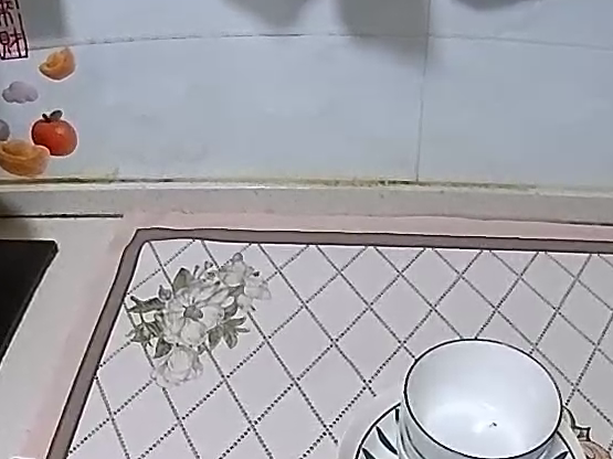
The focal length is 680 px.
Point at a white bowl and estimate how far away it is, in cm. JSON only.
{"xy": [477, 406], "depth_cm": 50.9}
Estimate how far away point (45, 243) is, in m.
0.794
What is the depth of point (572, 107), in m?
0.722
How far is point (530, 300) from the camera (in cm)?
71.0
